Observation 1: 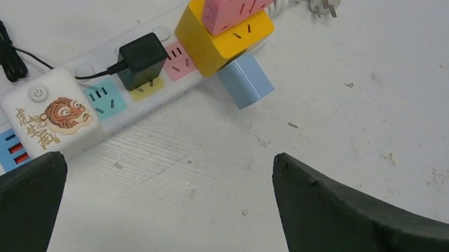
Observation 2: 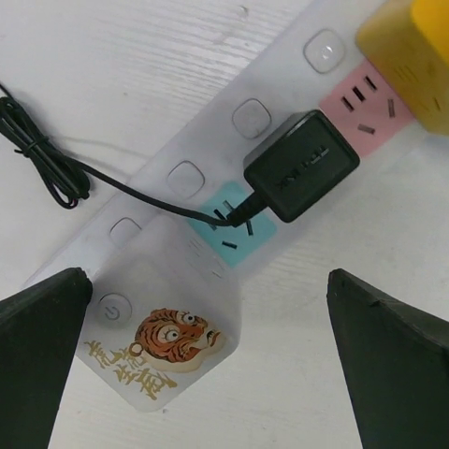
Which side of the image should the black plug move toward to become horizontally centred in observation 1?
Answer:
Right
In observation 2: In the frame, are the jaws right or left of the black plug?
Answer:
Left
